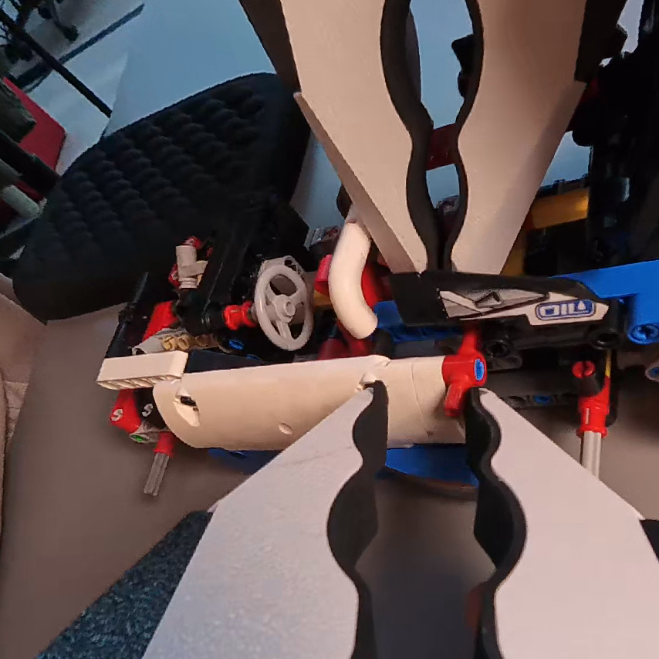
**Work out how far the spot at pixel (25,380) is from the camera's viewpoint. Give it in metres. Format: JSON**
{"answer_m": 0.354}

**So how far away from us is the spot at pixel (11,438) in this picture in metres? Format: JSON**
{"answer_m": 0.331}

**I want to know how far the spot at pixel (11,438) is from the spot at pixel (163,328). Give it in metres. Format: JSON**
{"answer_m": 0.140}

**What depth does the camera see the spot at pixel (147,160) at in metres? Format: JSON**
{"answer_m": 0.376}

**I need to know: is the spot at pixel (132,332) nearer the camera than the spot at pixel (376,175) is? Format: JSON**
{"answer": false}

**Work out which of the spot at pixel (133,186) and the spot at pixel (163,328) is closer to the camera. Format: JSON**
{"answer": "spot at pixel (163,328)"}

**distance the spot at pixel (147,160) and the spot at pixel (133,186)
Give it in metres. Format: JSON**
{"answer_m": 0.018}

